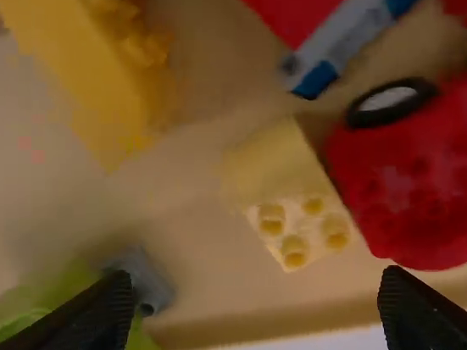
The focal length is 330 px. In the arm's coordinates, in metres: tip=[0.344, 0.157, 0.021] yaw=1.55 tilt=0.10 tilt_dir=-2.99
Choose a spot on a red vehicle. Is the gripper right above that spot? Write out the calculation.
Red vehicle: pixel (426, 173)
Spot straight below the gripper: (258, 235)
Error right in the image ≈ 0.052 m
Error up in the image ≈ 0.028 m
Image right, in the arm's axes = (cos(yaw), sin(yaw)) = (cos(1.55), sin(1.55)) = (0.021, 1.000)
Image up, in the arm's axes = (-sin(yaw), cos(yaw)) = (-1.000, 0.021)
Move = error right × image right + error up × image up = 0.052 × (0.021, 1.000) + 0.028 × (-1.000, 0.021) = (-0.027, 0.053) m
Target = tip + move = (0.344, 0.157) + (-0.027, 0.053) = (0.317, 0.210) m
Distance to move = √((-0.027)² + 0.053²) = 0.059 m
Lined up (within 0.02 m)? 0.059 ≥ 0.02, so no
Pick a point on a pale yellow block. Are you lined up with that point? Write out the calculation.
Pale yellow block: pixel (295, 206)
Spot straight below the gripper: (258, 235)
Error right in the image ≈ 0.013 m
Error up in the image ≈ 0.011 m
Image right, in the arm's axes = (cos(yaw), sin(yaw)) = (cos(1.55), sin(1.55)) = (0.021, 1.000)
Image up, in the arm's axes = (-sin(yaw), cos(yaw)) = (-1.000, 0.021)
Move = error right × image right + error up × image up = 0.013 × (0.021, 1.000) + 0.011 × (-1.000, 0.021) = (-0.011, 0.013) m
Target = tip + move = (0.344, 0.157) + (-0.011, 0.013) = (0.333, 0.170) m
Distance to move = √((-0.011)² + 0.013²) = 0.017 m
Lined up (within 0.02 m)? 0.017 < 0.02, so yes
